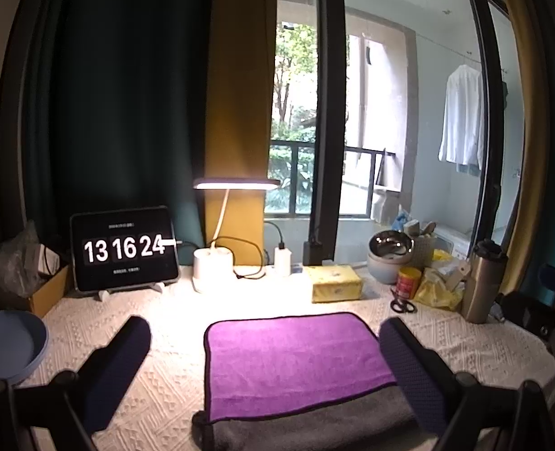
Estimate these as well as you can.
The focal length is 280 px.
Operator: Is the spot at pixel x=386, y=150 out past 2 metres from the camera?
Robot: yes
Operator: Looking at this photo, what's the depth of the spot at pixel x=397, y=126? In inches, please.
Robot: 92.6 inches
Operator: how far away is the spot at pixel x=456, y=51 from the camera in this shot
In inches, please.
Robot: 68.4 inches
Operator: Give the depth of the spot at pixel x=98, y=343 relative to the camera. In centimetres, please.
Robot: 36.6 centimetres
